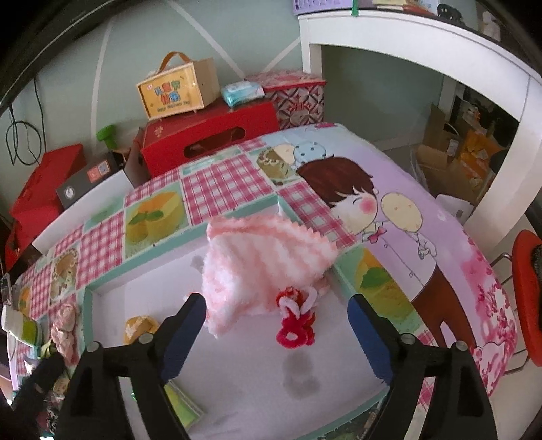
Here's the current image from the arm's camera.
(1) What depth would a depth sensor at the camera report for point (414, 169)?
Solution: 423 mm.
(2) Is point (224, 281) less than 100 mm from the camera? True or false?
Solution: False.
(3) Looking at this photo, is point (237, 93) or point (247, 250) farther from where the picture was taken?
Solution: Point (237, 93).
